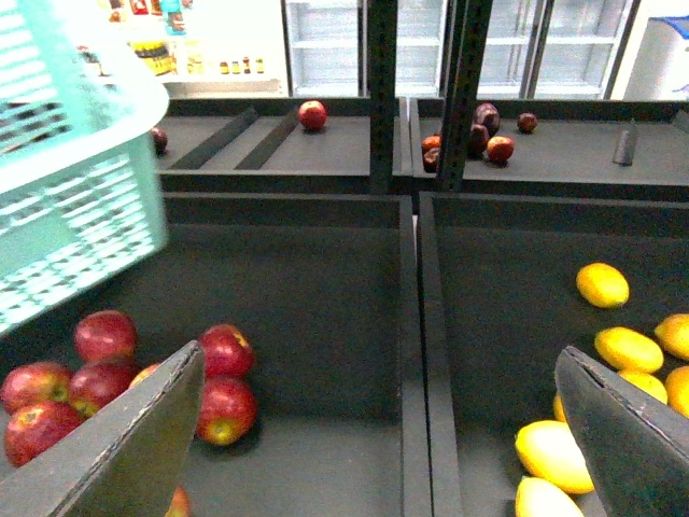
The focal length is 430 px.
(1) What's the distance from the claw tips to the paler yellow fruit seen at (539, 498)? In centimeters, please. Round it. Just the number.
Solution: 40
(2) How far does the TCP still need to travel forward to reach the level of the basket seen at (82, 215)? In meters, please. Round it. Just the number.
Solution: 0.25
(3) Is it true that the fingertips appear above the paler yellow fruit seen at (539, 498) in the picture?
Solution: yes
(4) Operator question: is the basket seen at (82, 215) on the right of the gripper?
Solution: no
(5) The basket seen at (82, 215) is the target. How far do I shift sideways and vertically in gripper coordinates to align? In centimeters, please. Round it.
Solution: left by 23 and down by 7
